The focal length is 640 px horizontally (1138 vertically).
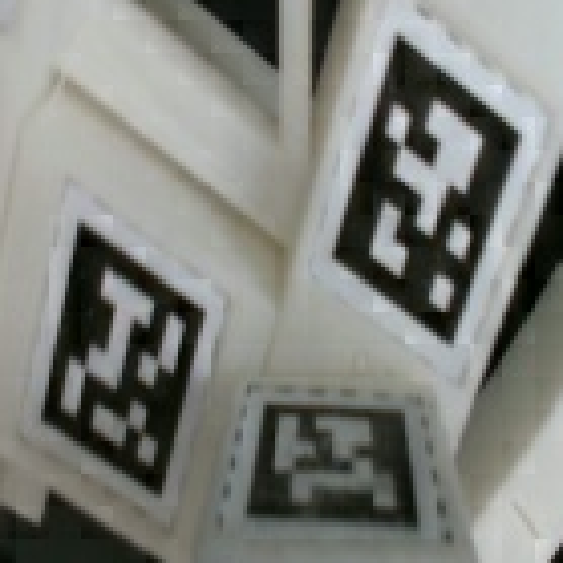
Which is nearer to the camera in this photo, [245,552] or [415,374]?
[245,552]

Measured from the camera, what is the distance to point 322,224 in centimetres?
9.3

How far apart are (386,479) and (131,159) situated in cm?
4.7

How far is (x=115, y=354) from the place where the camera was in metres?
0.099

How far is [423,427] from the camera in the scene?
0.081 metres

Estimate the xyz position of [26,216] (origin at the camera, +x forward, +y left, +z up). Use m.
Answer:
(0.094, 0.037, 0.005)

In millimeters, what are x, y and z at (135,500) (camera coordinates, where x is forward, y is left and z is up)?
(104, 24, -20)

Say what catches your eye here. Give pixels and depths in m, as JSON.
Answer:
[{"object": "block", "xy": [330, 475], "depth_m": 0.074}]

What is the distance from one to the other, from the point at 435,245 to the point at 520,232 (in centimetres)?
1.2

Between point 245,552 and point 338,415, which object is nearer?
point 245,552

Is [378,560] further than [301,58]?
No

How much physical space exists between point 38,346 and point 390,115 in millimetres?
56

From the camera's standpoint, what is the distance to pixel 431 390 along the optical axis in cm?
9.8

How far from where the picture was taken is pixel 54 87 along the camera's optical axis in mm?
95

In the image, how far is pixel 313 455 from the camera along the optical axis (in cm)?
7.6

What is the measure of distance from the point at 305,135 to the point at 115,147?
0.094ft

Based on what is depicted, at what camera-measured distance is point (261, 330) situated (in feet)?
0.319

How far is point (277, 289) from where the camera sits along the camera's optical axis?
98 millimetres
